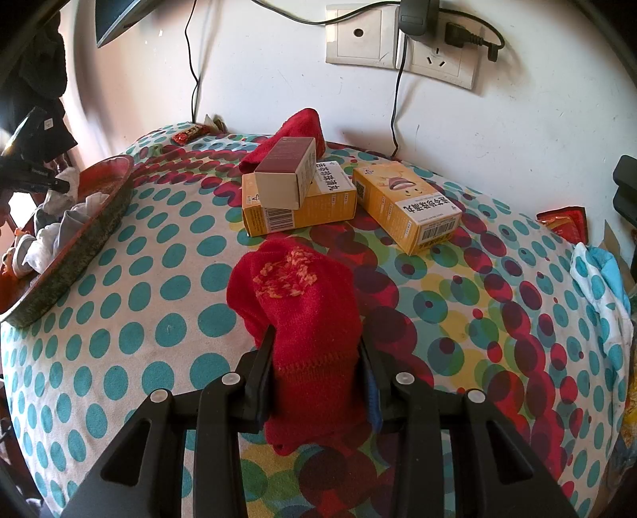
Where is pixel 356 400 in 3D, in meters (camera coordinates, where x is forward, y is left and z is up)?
(0.084, -0.015, -0.050)

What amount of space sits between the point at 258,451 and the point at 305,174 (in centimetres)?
16.7

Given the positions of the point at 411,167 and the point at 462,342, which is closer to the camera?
the point at 462,342

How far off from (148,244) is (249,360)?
0.17 meters

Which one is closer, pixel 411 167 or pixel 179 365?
pixel 179 365

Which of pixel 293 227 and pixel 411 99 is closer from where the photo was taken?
pixel 293 227

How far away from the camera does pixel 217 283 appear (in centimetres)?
15.6

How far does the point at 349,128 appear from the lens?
0.27m

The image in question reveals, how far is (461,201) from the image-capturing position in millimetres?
220

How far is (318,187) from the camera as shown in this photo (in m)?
0.17

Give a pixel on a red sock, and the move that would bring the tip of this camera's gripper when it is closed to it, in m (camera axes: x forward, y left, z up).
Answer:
(302, 303), offset (-0.033, 0.007, 0.024)

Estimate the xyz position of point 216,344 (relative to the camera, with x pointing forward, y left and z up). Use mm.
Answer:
(128, 58, -43)

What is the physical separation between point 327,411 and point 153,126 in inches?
27.09

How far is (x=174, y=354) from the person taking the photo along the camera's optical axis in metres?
0.12

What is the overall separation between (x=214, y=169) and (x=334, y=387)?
0.28 metres

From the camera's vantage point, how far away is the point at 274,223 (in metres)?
0.18

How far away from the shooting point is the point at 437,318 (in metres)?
0.14

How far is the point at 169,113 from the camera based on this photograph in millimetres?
383
